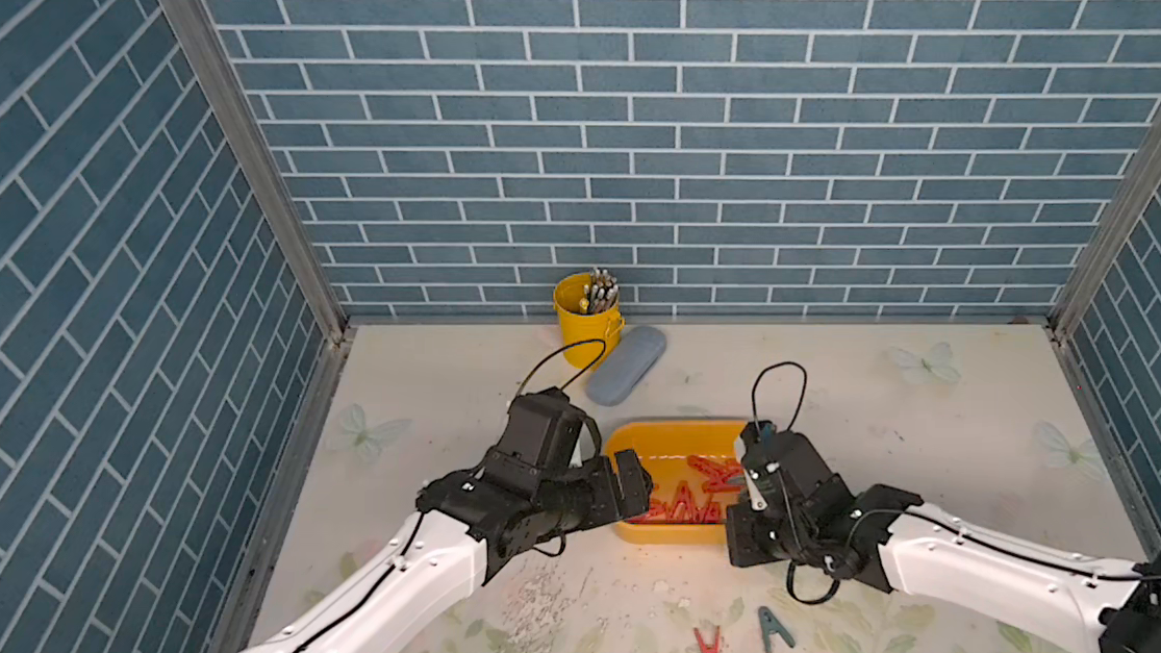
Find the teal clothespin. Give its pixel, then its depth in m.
(764, 619), 0.909 m
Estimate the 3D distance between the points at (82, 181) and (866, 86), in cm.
86.0
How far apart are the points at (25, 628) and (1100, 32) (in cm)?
126.8
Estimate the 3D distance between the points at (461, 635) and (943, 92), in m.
0.90
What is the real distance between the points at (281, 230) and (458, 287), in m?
0.26
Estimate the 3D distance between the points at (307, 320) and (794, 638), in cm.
87.3
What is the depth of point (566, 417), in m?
0.66
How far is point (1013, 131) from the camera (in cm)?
101.5
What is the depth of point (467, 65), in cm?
93.9
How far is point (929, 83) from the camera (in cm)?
96.4
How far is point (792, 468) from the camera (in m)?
0.68
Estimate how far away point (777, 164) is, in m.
1.05
